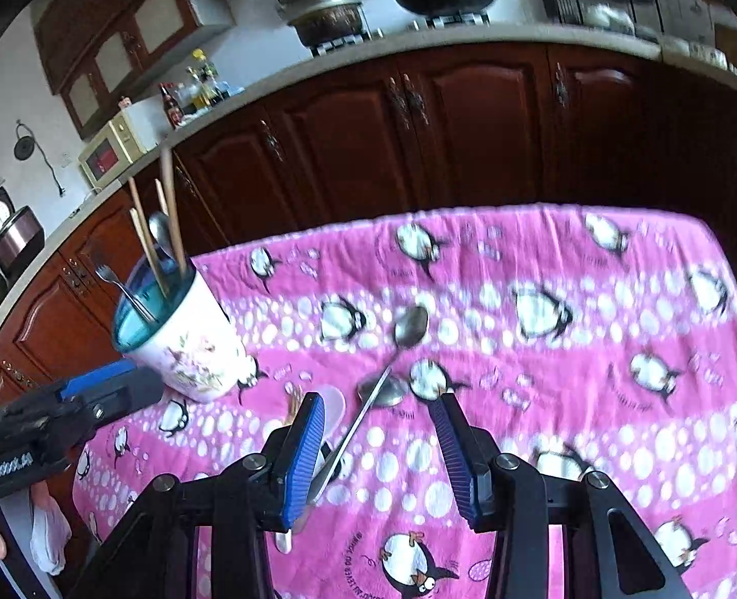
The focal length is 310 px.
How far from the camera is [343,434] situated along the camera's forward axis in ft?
0.756

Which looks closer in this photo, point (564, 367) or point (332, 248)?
point (564, 367)

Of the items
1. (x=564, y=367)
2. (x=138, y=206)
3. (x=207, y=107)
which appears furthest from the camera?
(x=207, y=107)

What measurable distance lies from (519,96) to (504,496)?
0.908 m

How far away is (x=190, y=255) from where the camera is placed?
1.272 meters

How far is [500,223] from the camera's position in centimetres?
27.9

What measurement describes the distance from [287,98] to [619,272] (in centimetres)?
89.7

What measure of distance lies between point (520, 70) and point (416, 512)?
36.41 inches

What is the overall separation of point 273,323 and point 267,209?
83.0 centimetres

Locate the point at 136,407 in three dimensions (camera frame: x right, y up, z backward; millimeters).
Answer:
(-110, -48, -112)

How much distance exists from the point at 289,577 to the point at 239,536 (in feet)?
0.593

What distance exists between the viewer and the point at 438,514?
167 mm

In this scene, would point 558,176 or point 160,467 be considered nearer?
point 160,467

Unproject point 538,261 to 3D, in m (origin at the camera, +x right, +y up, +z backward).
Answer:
(0.155, 0.037, -0.258)

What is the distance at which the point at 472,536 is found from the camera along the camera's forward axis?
14.8 centimetres

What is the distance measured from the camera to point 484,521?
0.061 meters

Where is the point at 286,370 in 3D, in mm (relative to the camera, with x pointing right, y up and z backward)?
(-81, -69, -298)

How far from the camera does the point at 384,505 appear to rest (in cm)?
18.2

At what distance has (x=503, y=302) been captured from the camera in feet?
0.863

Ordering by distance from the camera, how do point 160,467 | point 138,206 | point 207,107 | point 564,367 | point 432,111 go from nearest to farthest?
point 564,367 → point 160,467 → point 138,206 → point 432,111 → point 207,107

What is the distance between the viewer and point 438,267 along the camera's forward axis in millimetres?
296

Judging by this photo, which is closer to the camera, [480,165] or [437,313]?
[437,313]

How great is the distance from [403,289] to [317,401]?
0.205 metres
